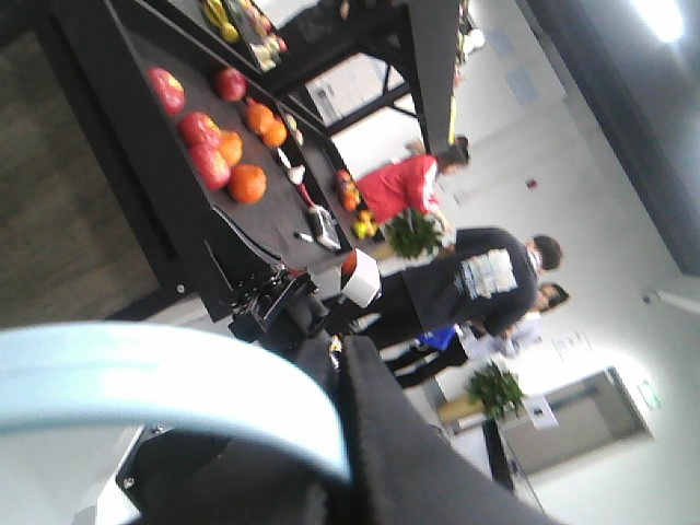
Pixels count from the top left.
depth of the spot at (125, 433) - 42.4 centimetres
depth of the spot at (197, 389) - 6.1 centimetres
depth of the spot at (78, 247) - 110.1 centimetres
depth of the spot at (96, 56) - 103.1 centimetres
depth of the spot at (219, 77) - 169.7 centimetres
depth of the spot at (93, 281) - 110.0 centimetres
